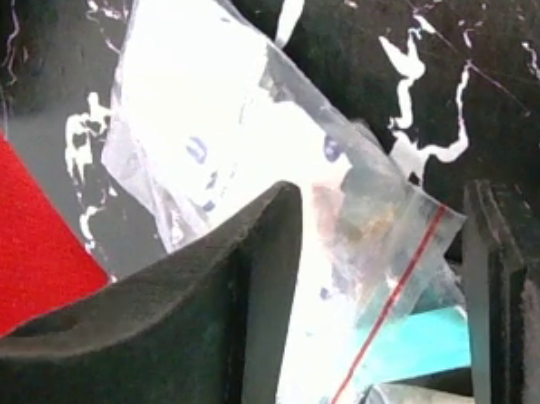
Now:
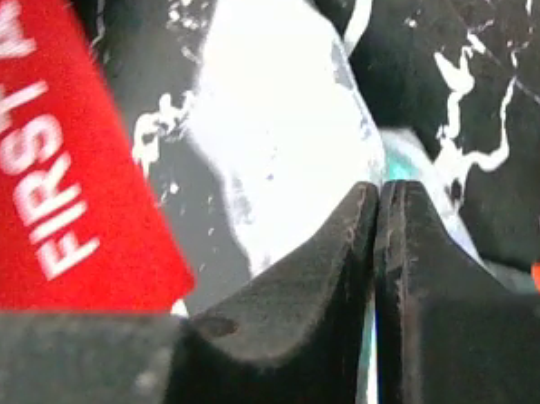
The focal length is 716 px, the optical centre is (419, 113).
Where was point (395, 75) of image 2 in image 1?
[339, 62]
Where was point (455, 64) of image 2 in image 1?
[403, 48]
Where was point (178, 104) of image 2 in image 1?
[106, 102]
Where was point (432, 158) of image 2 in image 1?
[386, 152]
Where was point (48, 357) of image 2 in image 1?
on the gripper
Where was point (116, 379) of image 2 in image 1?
on the gripper
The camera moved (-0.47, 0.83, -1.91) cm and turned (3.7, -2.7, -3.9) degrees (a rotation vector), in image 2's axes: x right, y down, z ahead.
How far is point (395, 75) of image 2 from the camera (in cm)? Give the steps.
In image 1: (339, 62)
Lens distortion: small
With the camera's turn undone = (339, 62) rotated by (-3.7, 2.7, 3.9) degrees = (375, 104)
Parallax in y = 104 - 75 = 29 px
Pixels from centre = 104 - 113 = -9 px
Depth = (focal length × move down - pixels from centre × move ahead) / parallax = (716 × 0.83 - (-9) × (-1.91)) / 29 = (594.28 - 17.19) / 29 = 577.09 / 29 = 19.9 cm
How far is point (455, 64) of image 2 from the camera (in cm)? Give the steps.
In image 1: (403, 48)
Lens distortion: small
With the camera's turn undone = (403, 48) rotated by (-3.7, 2.7, 3.9) degrees = (440, 95)
Parallax in y = 95 - 64 = 31 px
Pixels from centre = 95 - 113 = -18 px
Depth = (focal length × move down - pixels from centre × move ahead) / parallax = (716 × 0.83 - (-18) × (-1.91)) / 31 = (594.28 - 34.38) / 31 = 559.9 / 31 = 18.1 cm
